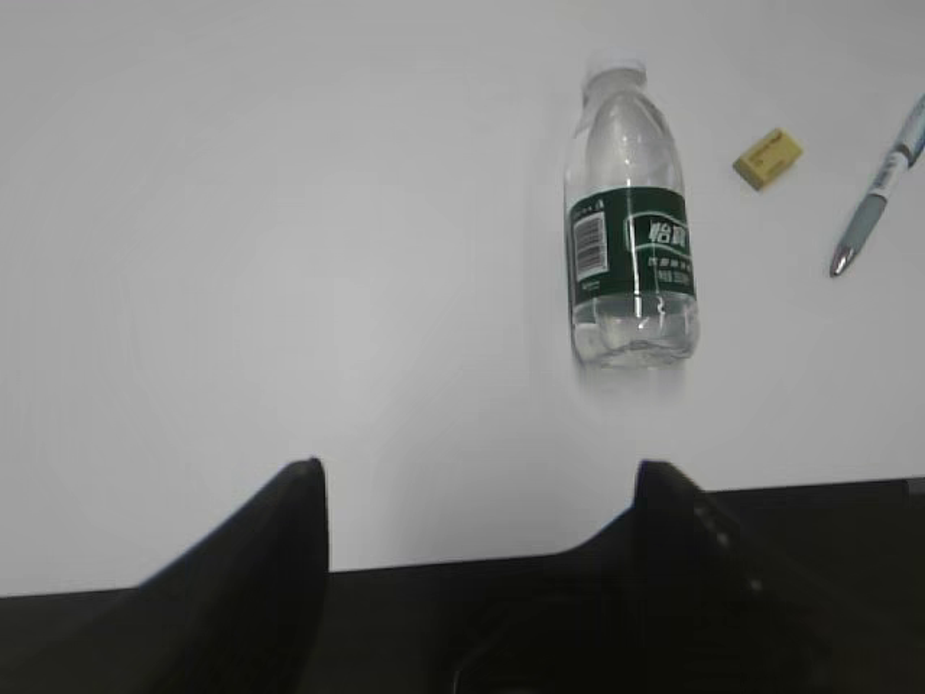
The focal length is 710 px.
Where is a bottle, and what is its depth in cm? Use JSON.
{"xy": [627, 242], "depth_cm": 33.9}
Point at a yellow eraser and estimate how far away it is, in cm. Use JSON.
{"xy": [772, 155], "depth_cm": 40.7}
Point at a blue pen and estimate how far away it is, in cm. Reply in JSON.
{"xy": [906, 148], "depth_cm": 41.5}
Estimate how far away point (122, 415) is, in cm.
35.7
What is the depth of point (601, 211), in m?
0.35
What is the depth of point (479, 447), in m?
0.36
